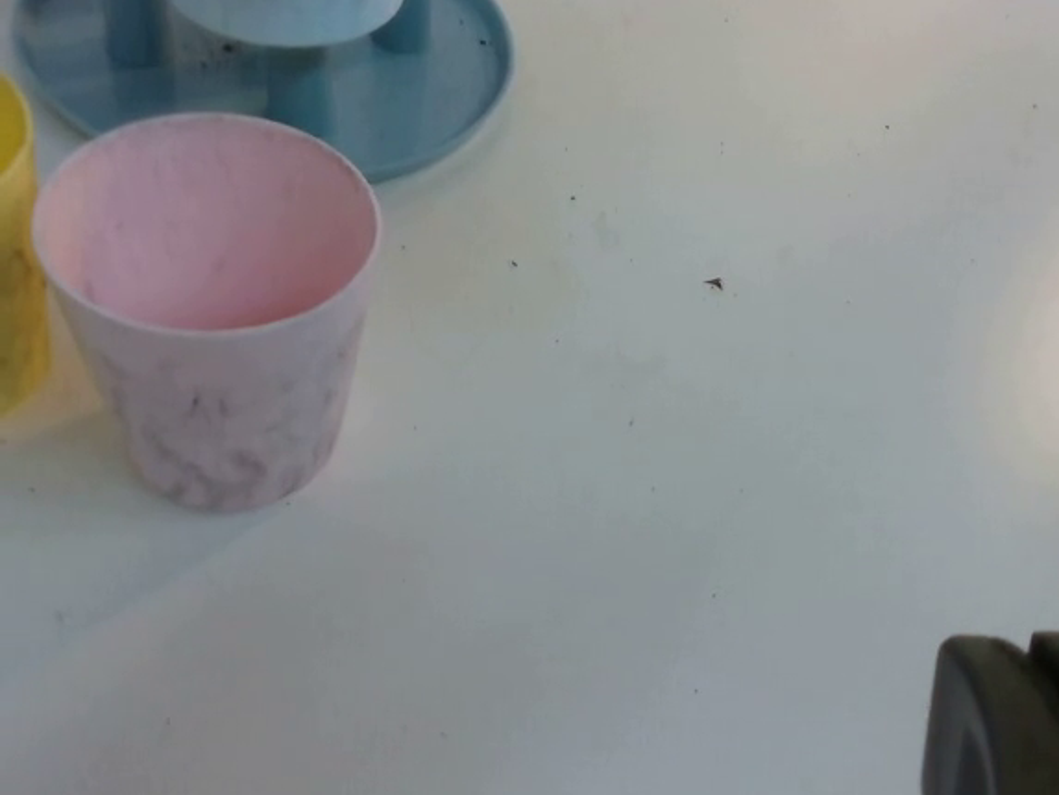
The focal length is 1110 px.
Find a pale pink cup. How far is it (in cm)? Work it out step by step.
Position in the image: (207, 241)
Edge pixels: (159, 119), (316, 472)
Span in the image = √((316 - 159)² + (472 - 119)²) = 386 px
Physical span ≈ 10.3 cm
Depth = focal length · physical span / span in the image = 1110 · 10.3 / 386 = 29.6 cm
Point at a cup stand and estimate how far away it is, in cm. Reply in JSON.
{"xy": [396, 97], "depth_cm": 45.2}
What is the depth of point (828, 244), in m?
0.450
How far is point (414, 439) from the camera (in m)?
0.352
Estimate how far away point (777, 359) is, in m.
0.405
